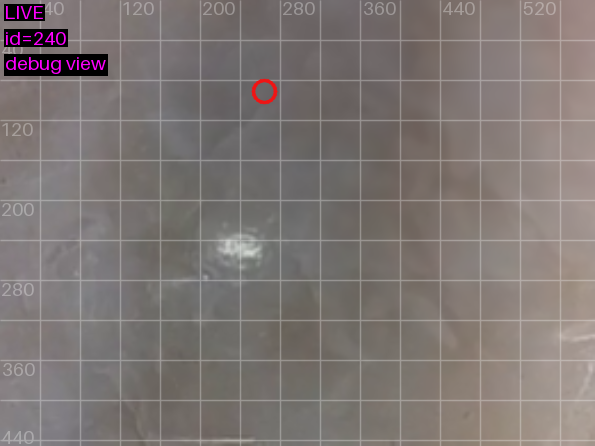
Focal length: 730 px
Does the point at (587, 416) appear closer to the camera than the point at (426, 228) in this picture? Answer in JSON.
{"result": true}
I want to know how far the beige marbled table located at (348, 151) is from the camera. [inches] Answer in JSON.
{"result_in": 8.8}
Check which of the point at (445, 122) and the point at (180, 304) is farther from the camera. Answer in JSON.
{"result": "point at (445, 122)"}
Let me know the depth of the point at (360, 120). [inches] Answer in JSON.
{"result_in": 9.0}
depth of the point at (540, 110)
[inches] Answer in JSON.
{"result_in": 9.3}
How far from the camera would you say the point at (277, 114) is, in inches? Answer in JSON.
{"result_in": 9.0}
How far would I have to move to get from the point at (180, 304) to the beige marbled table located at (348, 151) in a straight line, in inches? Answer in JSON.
{"result_in": 2.8}
